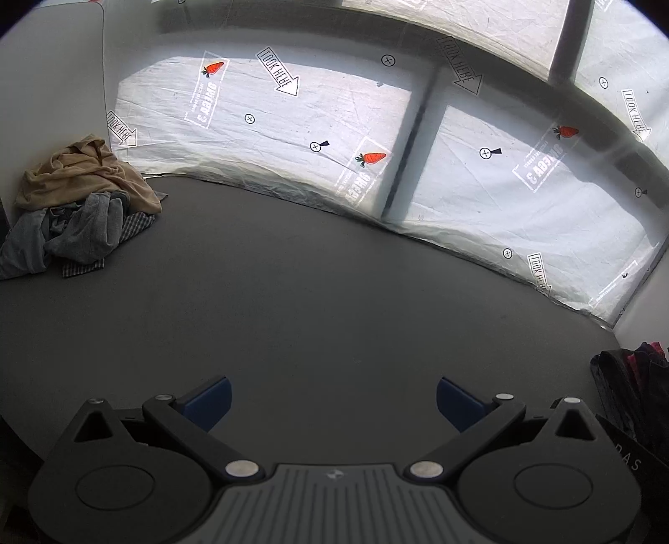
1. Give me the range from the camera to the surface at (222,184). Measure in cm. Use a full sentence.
The distance from the camera to the surface at (222,184) is 80.4 cm.
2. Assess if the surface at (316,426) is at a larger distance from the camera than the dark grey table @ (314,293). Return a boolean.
false
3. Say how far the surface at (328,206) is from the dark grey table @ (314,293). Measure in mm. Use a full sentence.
The dark grey table @ (314,293) lies at a distance from the surface at (328,206) of about 333 mm.
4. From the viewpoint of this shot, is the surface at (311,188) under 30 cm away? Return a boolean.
false
